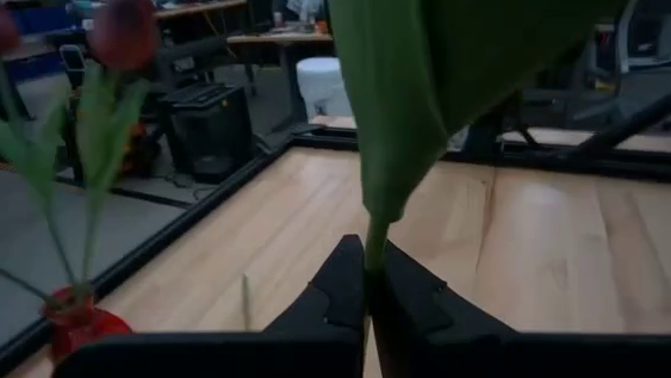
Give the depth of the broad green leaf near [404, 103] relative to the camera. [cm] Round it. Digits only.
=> 7
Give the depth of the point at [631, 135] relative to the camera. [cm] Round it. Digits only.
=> 55
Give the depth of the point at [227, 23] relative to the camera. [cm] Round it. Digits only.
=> 355
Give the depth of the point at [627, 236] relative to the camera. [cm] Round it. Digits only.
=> 46
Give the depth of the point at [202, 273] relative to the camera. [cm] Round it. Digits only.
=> 47
